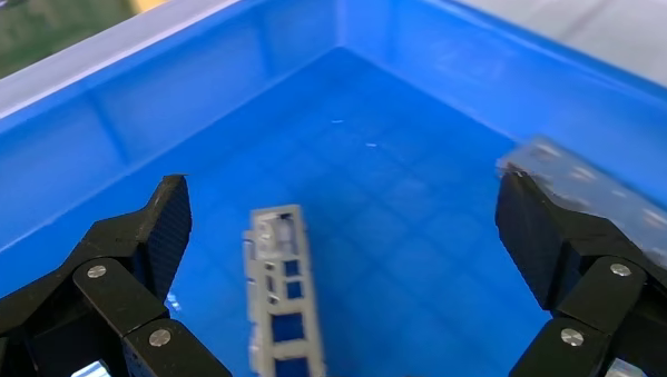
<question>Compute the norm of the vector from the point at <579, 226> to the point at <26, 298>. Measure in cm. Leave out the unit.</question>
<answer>12.9</answer>
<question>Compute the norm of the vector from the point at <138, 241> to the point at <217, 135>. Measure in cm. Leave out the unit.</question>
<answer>24.9</answer>
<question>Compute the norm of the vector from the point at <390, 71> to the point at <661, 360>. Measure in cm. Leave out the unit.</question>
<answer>31.2</answer>
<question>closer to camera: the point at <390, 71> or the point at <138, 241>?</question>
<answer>point at <138, 241></answer>
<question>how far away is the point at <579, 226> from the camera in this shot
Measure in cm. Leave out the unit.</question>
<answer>12.4</answer>
